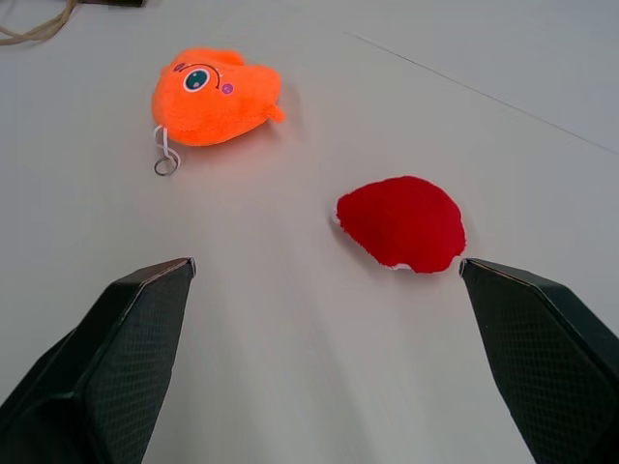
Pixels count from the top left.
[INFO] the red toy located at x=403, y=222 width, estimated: 6.9 cm.
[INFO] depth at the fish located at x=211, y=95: 25.9 cm.
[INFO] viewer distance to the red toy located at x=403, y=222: 22.0 cm.
